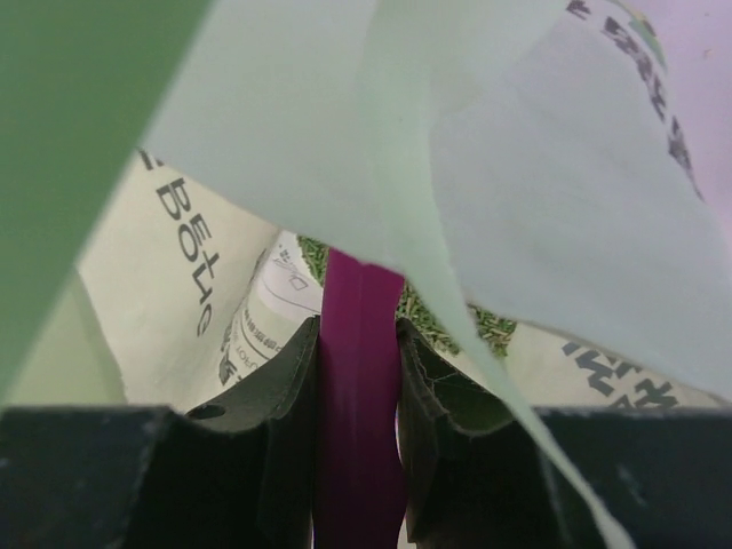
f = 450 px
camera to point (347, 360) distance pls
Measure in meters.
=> 0.114 m
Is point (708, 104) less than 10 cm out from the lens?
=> no
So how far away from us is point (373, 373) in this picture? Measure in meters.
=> 0.112 m
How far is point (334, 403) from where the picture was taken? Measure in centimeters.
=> 10.9 cm
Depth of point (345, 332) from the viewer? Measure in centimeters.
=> 11.7 cm
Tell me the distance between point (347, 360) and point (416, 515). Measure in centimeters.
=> 4.0 cm
